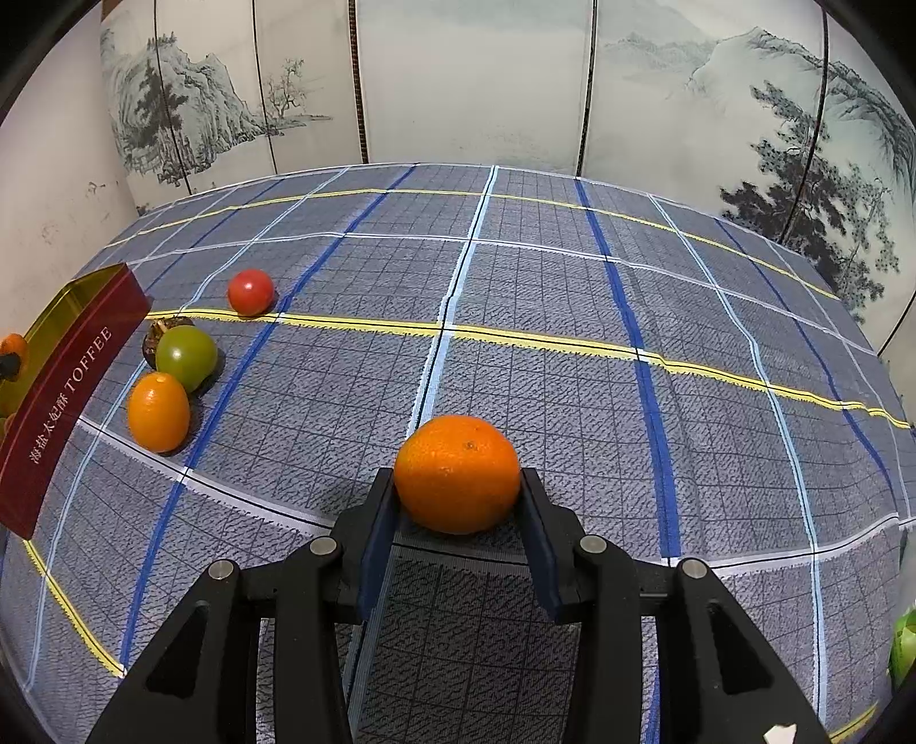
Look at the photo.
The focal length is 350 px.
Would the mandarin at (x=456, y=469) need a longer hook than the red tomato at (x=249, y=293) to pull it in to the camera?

no

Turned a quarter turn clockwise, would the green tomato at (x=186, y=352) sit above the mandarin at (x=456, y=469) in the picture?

yes

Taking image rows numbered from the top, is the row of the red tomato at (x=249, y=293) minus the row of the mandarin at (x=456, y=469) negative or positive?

negative

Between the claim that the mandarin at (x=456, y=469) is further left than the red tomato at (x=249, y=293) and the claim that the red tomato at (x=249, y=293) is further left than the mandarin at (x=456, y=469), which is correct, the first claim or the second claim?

the second claim

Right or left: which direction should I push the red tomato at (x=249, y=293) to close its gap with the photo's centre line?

right

